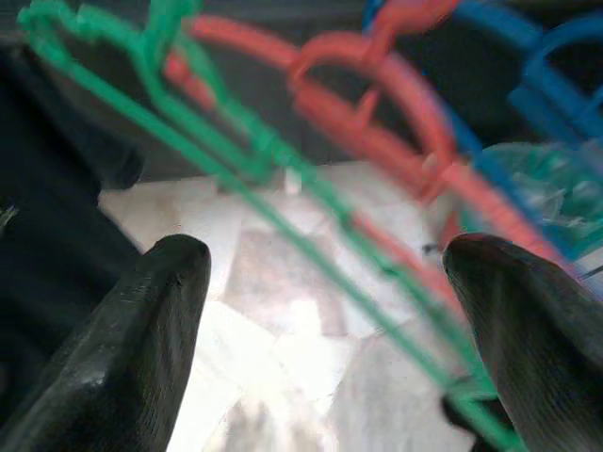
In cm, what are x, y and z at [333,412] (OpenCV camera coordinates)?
(5.7, 37.2, 75.3)

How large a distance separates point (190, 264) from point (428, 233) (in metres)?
0.920

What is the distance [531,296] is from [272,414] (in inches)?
30.58

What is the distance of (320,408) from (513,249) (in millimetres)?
764

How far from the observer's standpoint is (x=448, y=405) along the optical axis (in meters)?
0.723

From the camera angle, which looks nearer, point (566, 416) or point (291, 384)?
point (566, 416)

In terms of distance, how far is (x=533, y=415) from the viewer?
67 mm

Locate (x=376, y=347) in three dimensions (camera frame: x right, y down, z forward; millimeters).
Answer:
(154, 261, 812)

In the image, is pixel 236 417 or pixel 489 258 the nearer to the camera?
pixel 489 258

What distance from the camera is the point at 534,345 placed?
0.067 metres

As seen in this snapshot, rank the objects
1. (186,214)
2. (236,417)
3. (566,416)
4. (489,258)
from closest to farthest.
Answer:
(566,416) → (489,258) → (236,417) → (186,214)

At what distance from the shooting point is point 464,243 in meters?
0.096

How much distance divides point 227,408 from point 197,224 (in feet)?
1.368

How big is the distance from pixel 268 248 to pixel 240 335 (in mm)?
210

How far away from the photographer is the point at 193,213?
36.73 inches

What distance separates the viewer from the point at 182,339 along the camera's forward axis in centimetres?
7.5

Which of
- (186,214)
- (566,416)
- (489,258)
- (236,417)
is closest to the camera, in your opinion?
(566,416)

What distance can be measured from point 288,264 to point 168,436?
820 millimetres

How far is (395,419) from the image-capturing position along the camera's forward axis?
2.460 ft

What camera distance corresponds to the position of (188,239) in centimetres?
9.1

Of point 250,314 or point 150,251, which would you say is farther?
point 250,314

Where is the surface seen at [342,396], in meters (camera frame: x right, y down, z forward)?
(0.078, 0.346, 0.767)

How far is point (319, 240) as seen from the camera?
918 mm
